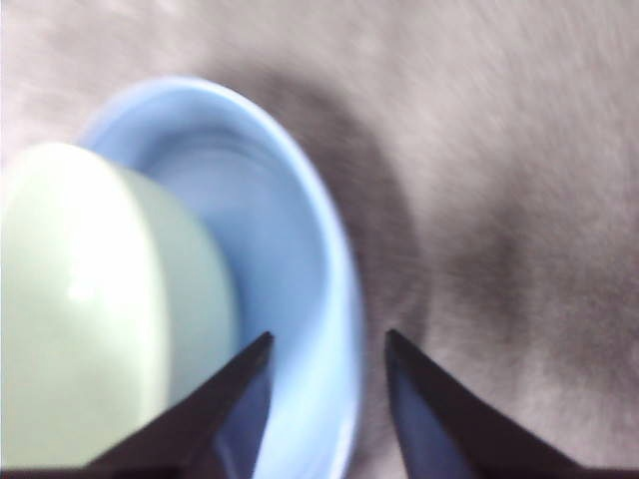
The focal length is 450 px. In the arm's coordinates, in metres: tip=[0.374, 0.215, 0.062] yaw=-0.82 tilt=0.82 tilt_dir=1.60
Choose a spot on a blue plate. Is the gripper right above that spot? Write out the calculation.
Blue plate: pixel (187, 132)
Going straight down, the gripper lands at: (397, 338)
Offset right in the picture ≈ -0.089 m
Offset up in the picture ≈ 0.085 m
Picture right, in the arm's axes = (cos(yaw), sin(yaw)) = (cos(-0.82), sin(-0.82)) = (0.682, -0.731)
Picture up, in the arm's axes = (-sin(yaw), cos(yaw)) = (0.731, 0.682)
Move = offset right · picture right + offset up · picture up = -0.089 · (0.682, -0.731) + 0.085 · (0.731, 0.682) = (0.001, 0.123) m
New position = tip + move = (0.374, 0.215) + (0.001, 0.123) = (0.375, 0.338) m
Length of the move = √(0.001² + 0.123²) = 0.123 m
Lined up (within 0.02 m)? 0.123 ≥ 0.02, so no
